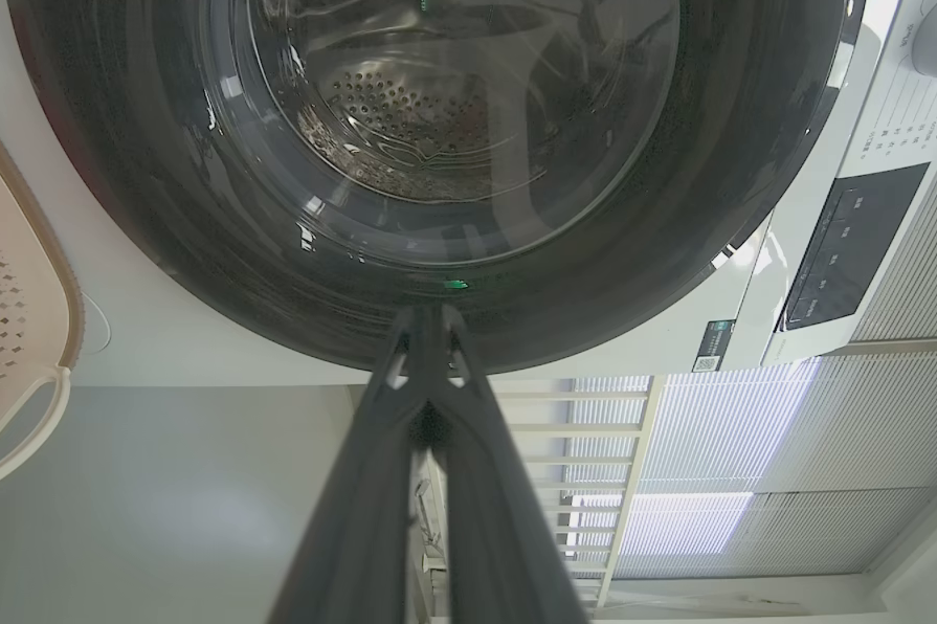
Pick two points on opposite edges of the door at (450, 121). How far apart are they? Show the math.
Actual size ≈ 49.8 cm
Edge pixels: (50, 121), (809, 121)
Size in the image = 809 - 50 = 759 px
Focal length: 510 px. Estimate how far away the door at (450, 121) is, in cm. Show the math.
Depth = focal length × actual size / size in the image = 510 × 49.8 / 759 = 33.5 cm
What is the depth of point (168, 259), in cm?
38.6
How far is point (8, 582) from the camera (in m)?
0.53
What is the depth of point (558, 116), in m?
0.39
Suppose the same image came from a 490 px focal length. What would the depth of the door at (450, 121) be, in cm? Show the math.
Depth = focal length × actual size / size in the image = 490 × 49.8 / 759 = 32.2 cm
